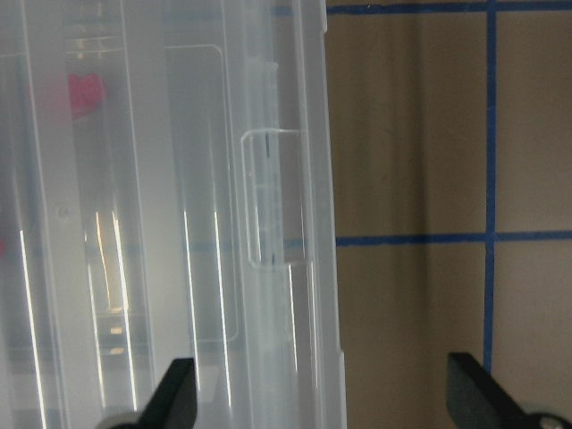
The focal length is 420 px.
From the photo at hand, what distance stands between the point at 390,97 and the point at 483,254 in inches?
7.77

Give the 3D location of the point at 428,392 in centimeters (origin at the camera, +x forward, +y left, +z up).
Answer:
(46.7, -15.8, -20.0)

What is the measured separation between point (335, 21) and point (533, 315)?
1.258 feet

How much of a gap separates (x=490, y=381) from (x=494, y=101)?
39.0cm

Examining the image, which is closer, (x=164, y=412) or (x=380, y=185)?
(x=164, y=412)

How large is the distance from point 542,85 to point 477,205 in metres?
0.14

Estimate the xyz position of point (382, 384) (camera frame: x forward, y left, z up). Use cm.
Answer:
(46.5, -10.5, -19.0)

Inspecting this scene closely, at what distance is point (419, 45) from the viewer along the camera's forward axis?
1.410 ft

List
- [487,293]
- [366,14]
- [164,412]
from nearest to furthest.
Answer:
[164,412], [366,14], [487,293]

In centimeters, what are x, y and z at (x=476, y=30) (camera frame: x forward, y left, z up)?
(42.9, -19.6, 19.0)

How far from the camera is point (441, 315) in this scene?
1.504 ft

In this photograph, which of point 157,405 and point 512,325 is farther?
point 512,325

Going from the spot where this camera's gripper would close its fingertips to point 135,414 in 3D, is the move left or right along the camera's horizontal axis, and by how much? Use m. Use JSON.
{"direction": "left", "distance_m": 0.137}

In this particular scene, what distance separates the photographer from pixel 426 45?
43.0 cm

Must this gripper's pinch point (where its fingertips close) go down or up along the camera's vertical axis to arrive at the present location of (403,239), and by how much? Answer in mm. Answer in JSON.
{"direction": "up", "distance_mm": 31}

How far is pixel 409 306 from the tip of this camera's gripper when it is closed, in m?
0.32

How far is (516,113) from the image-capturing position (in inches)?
17.24

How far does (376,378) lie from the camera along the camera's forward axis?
1.523 feet

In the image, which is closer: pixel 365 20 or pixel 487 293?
pixel 365 20

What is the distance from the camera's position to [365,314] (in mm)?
457

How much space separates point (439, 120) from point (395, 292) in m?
0.19

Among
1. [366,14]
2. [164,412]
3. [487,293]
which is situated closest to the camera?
[164,412]

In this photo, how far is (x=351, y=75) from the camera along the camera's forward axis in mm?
432

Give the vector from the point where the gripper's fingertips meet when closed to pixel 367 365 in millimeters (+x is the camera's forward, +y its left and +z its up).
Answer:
(302, -77, -110)

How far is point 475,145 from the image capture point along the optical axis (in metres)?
0.44

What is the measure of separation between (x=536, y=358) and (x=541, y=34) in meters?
0.35

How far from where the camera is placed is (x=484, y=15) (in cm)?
42.8
